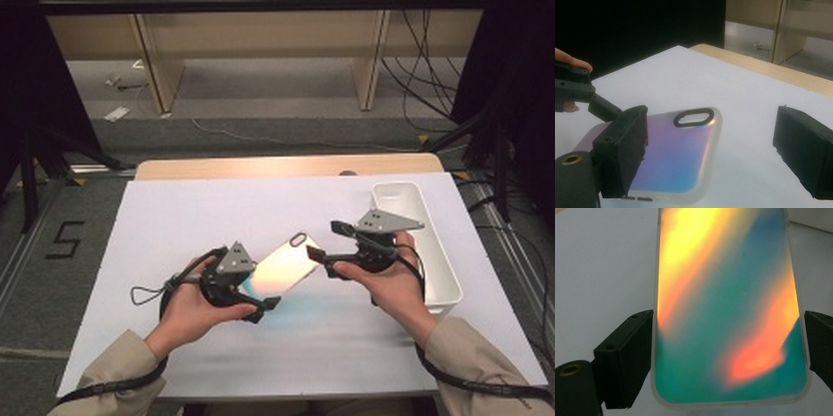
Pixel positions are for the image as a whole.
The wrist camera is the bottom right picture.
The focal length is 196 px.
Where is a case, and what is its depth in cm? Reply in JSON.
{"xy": [724, 312], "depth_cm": 8.9}
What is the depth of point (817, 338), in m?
0.084
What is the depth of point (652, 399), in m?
0.161
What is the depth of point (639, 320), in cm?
8.2
